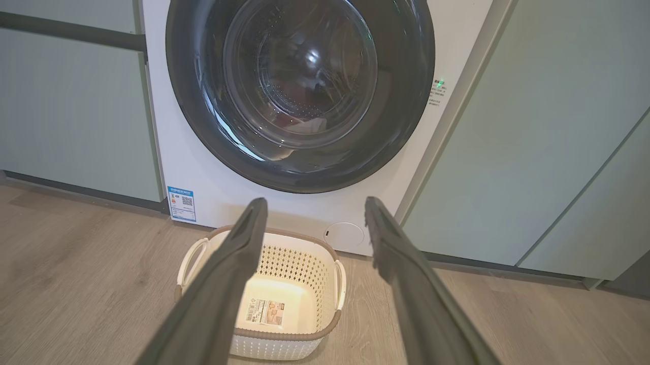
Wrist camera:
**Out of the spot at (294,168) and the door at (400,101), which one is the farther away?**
The spot at (294,168) is farther.

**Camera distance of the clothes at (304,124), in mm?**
Depth: 555 millimeters.

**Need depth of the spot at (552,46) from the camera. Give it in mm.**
About 443 millimeters from the camera.

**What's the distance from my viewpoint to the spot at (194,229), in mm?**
Around 747 millimeters.

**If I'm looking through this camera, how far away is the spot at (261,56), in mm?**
About 498 millimeters from the camera.

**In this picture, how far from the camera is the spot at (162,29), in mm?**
It's 452 millimeters away.

